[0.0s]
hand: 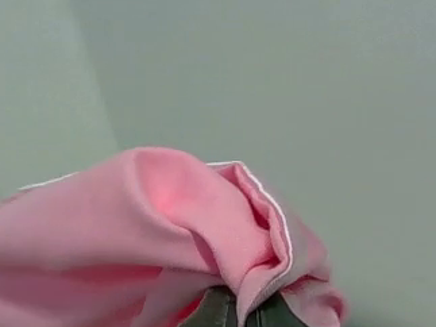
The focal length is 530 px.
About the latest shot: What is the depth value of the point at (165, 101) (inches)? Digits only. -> 34.2
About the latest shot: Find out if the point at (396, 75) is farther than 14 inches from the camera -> yes
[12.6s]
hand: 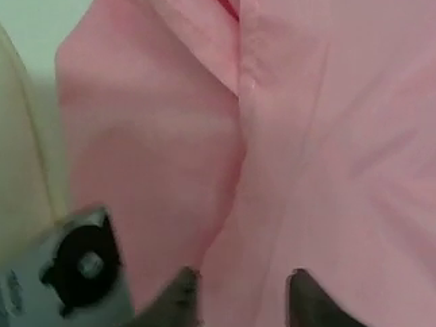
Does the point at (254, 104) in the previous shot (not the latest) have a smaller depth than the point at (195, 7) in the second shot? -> no
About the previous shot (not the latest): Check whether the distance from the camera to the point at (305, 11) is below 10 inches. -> no
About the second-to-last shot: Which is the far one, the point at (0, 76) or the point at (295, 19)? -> point at (0, 76)
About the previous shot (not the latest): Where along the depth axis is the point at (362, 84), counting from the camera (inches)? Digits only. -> 23.9
